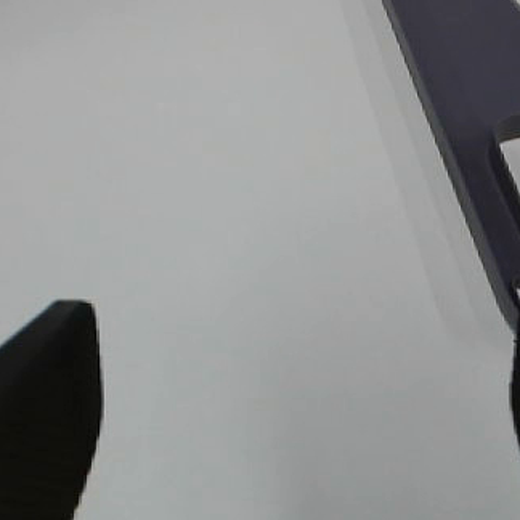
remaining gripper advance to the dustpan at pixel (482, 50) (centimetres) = 40.2
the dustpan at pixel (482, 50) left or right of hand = right
